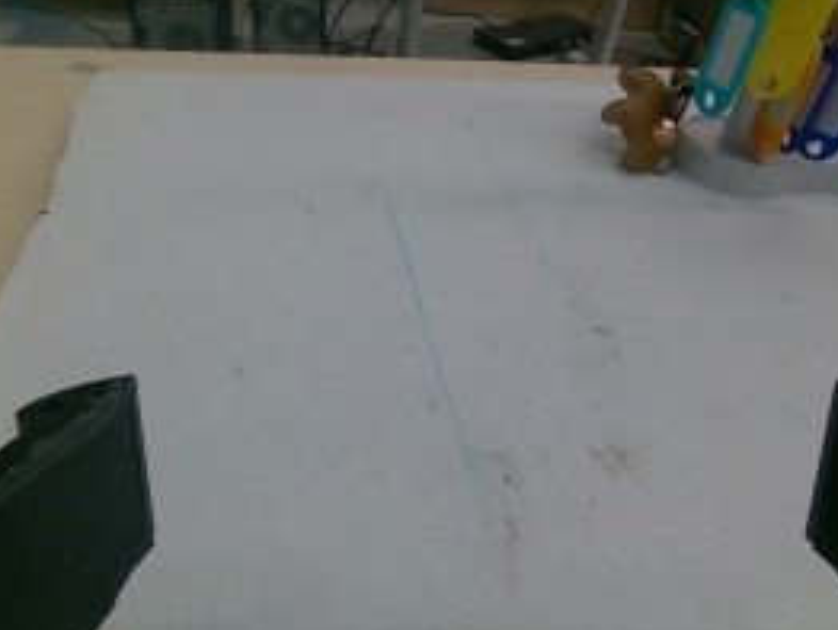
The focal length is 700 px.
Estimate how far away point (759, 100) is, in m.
0.308
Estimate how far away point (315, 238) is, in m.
0.263
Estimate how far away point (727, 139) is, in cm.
32.6
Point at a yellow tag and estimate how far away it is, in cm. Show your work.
Pixel: (801, 17)
Endpoints: (764, 31), (816, 47)
Span in the image = √((816 − 764)² + (47 − 31)²) = 54 px
Real span ≈ 2.2 cm
Distance from the camera = focal length × real span / span in the image = 700 × 2.2 / 54 = 28.5 cm
